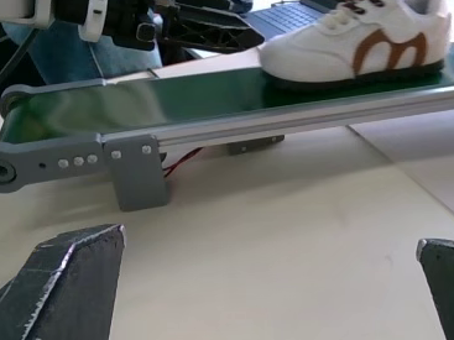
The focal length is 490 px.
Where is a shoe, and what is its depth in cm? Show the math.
Location: (379, 36)
Opposite edges: (259, 49), (451, 24)
Apparent size = √((451 - 259)² + (49 - 24)²) = 194 px
Actual size ≈ 14.6 cm
Depth = focal length × actual size / apparent size = 490 × 14.6 / 194 = 36.9 cm
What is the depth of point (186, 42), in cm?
35.0
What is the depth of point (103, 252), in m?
0.089
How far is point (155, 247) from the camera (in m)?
0.352
